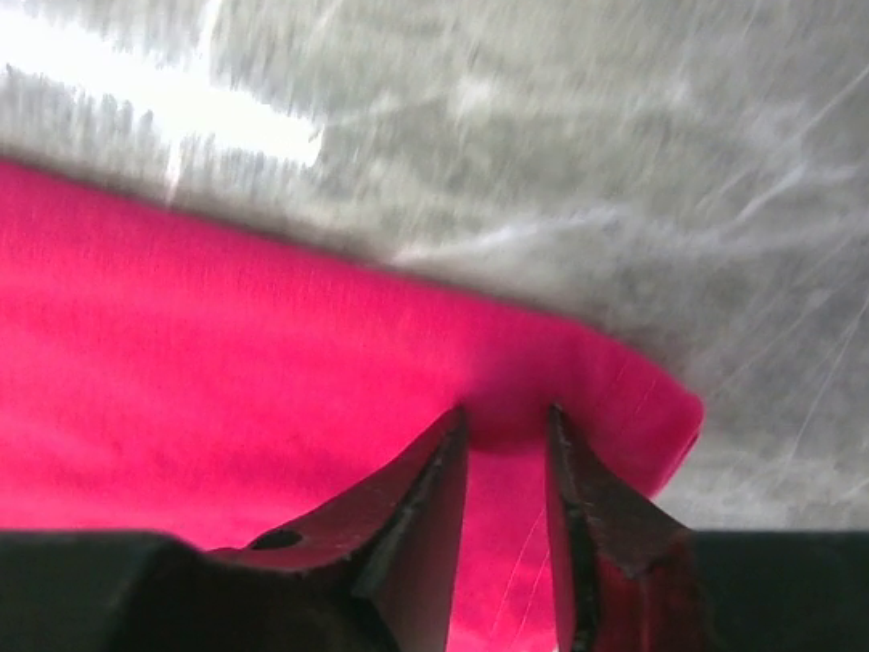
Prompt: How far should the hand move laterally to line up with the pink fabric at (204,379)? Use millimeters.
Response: 66 millimeters to the left.

